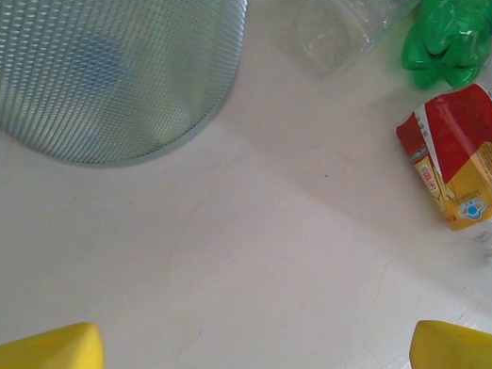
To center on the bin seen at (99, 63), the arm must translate left.
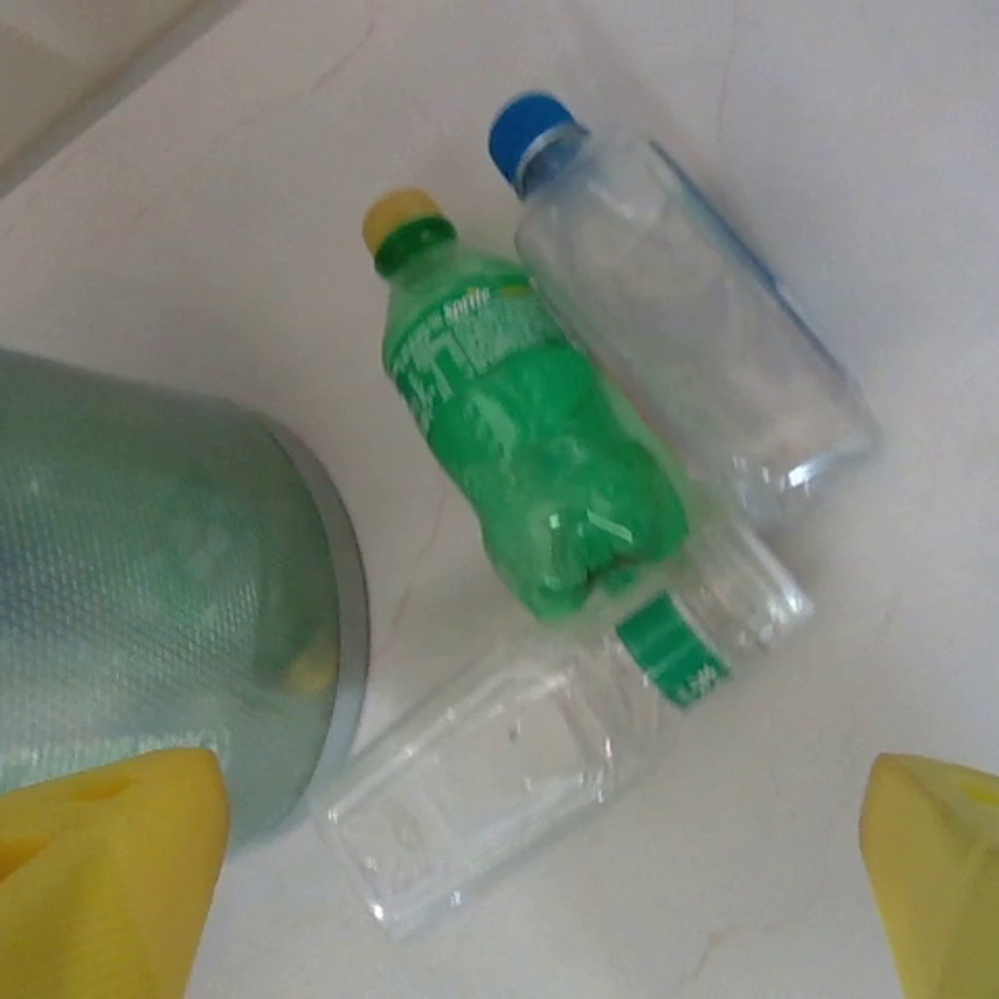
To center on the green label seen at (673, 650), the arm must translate right.
